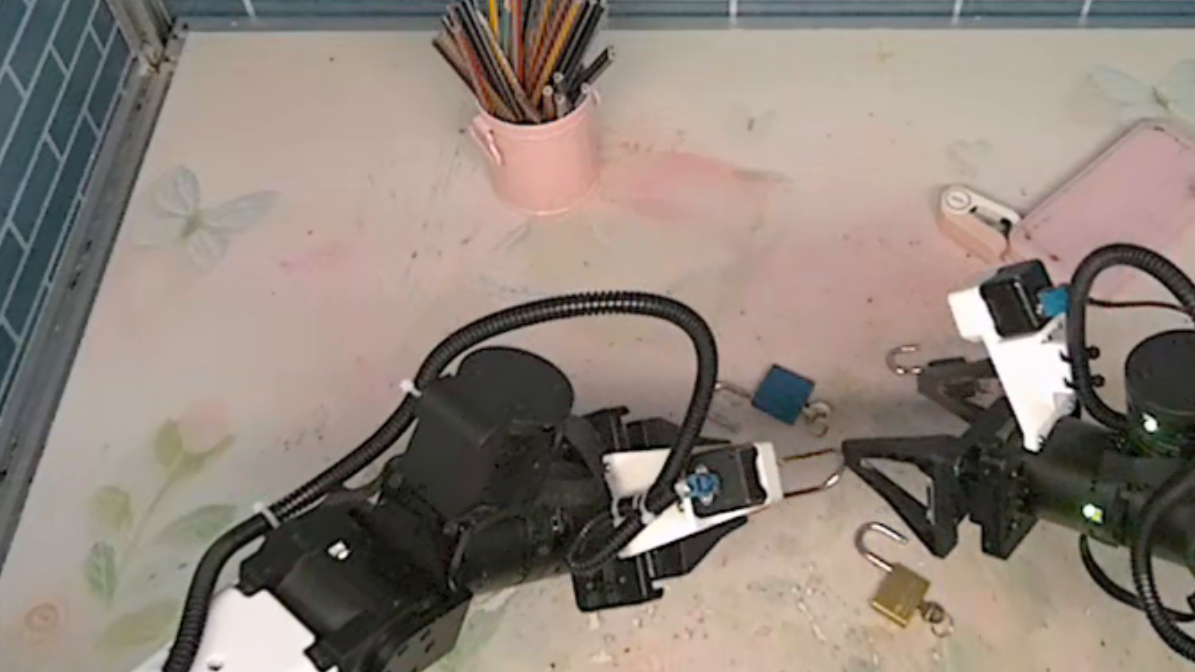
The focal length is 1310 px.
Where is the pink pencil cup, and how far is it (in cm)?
(549, 168), 105.6 cm
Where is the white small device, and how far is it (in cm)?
(958, 199), 107.8 cm
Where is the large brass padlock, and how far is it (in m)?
(899, 590), 0.886 m
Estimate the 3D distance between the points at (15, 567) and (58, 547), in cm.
2.8
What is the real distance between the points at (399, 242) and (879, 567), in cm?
46.5
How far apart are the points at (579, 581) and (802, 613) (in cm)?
22.8
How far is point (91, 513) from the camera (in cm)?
93.8
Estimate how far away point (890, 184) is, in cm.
111.4
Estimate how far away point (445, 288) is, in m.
1.060
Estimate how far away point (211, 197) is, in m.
1.106
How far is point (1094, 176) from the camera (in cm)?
109.5
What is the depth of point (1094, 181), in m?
1.093
